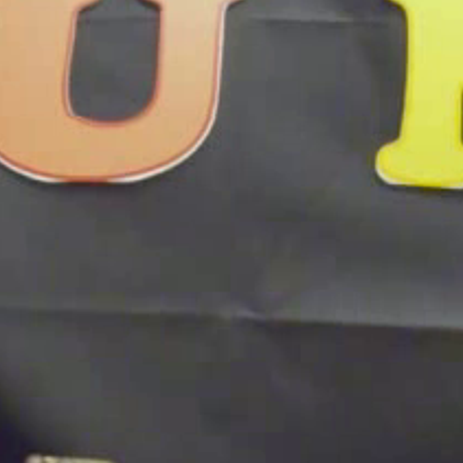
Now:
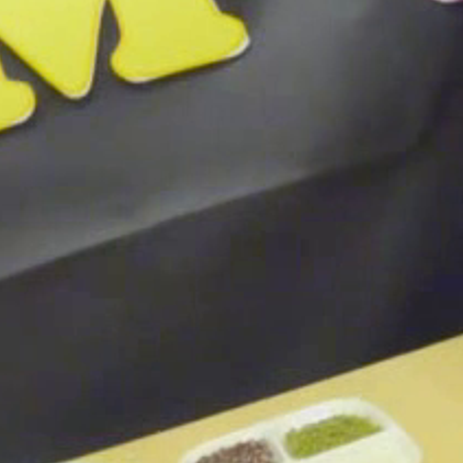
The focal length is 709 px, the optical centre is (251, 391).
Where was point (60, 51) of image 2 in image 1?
out of view
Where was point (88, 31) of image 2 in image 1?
out of view
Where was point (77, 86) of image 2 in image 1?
out of view
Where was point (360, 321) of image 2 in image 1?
out of view
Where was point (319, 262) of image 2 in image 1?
out of view
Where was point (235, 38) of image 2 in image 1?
out of view
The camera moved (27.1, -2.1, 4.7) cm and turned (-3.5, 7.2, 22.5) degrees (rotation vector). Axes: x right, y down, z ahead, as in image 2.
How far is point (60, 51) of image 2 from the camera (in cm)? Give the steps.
In image 1: out of view, so can't triangulate
Depth ≈ 66.5 cm
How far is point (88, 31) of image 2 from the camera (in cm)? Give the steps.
In image 1: out of view, so can't triangulate
Depth ≈ 66.4 cm
